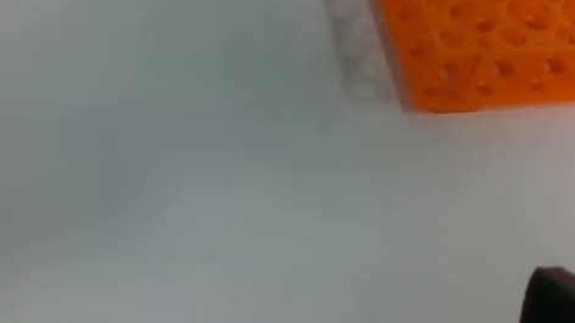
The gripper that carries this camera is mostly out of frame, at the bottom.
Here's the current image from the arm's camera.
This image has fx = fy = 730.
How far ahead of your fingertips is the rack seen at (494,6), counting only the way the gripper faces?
0.375 meters more.
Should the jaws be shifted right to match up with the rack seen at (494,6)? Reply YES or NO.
YES.
